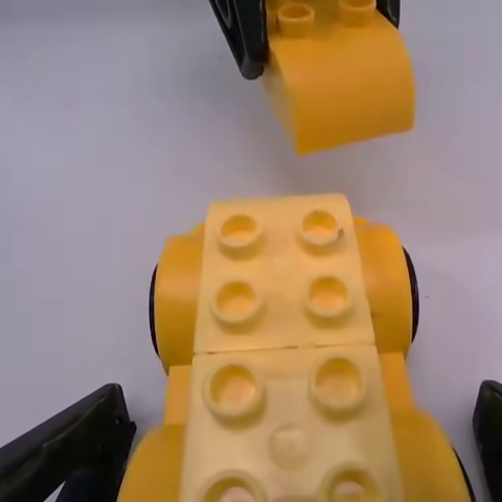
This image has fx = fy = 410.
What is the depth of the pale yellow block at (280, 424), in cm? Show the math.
Actual span ≈ 3.1 cm
Edge pixels: (188, 424), (390, 424)
Span in the image = 390 - 188 = 202 px
Distance from the camera = focal length × actual span / span in the image = 410 × 3.1 / 202 = 6.3 cm
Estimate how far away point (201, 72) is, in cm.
20.3
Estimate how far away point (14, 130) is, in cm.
17.6
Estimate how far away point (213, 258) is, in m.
0.08
